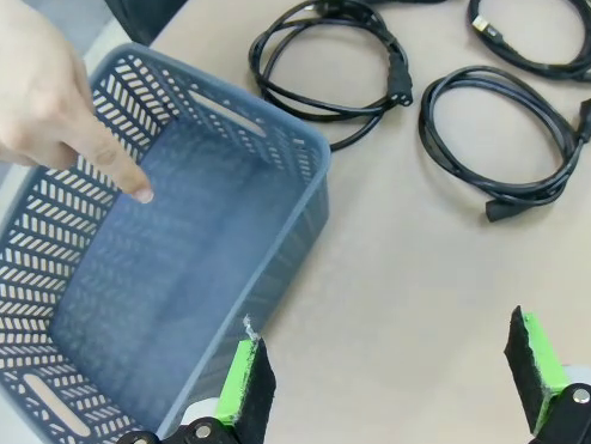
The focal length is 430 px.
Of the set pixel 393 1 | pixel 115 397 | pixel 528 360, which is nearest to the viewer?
pixel 528 360

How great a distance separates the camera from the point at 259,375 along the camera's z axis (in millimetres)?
128

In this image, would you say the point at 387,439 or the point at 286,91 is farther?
the point at 286,91

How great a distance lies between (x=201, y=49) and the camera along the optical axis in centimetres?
46.7

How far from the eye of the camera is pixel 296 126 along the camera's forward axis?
0.284 meters

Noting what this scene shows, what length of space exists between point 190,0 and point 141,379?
44.5 cm

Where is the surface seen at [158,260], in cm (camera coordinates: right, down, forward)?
(-13.4, 3.6, 40.9)

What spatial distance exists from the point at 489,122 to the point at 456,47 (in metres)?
0.095

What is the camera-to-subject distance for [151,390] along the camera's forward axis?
381 millimetres

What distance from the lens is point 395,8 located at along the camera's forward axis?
439 millimetres

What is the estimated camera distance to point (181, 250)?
407mm

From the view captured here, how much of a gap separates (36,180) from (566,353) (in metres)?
0.495

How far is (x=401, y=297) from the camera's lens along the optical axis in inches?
14.47

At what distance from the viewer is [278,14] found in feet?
1.512

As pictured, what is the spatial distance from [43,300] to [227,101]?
0.283 m

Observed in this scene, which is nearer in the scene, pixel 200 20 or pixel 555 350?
pixel 555 350

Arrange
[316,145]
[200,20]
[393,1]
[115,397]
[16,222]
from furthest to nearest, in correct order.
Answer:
[200,20] > [393,1] > [115,397] > [16,222] > [316,145]

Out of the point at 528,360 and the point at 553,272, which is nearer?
the point at 528,360

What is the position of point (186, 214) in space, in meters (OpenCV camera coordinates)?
(-0.107, -0.007, 0.414)

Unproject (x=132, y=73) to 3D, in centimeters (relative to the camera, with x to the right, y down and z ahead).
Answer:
(-14.9, -13.5, 36.0)

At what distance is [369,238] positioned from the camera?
38.4cm

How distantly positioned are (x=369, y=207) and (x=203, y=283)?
168 millimetres

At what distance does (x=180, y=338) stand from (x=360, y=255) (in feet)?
0.606
